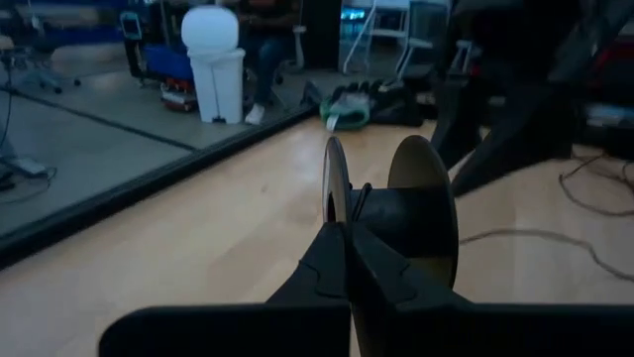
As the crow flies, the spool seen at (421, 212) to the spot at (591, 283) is 8.6 inches.
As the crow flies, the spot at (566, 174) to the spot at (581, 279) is 9.0 inches.
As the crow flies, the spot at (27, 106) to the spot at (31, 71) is 30.7 inches.
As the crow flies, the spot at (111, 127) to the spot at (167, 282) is 115.7 inches.
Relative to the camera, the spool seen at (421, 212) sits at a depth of 5.5 inches.
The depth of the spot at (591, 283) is 10.0 inches.
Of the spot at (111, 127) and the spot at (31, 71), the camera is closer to the spot at (111, 127).
